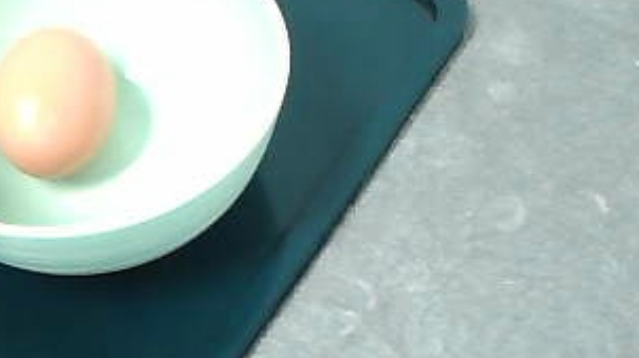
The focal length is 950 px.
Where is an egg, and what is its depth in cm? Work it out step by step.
Pixel: (51, 92)
Endpoints: (52, 28), (52, 176)
Span in the image = 176 - 28 = 148 px
Real span ≈ 5.2 cm
Distance from the camera = focal length * real span / span in the image = 950 * 5.2 / 148 = 33.4 cm
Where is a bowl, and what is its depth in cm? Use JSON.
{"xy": [183, 18], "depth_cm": 33.9}
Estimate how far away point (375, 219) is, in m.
0.335
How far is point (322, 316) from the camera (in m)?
0.317
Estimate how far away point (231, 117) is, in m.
0.326
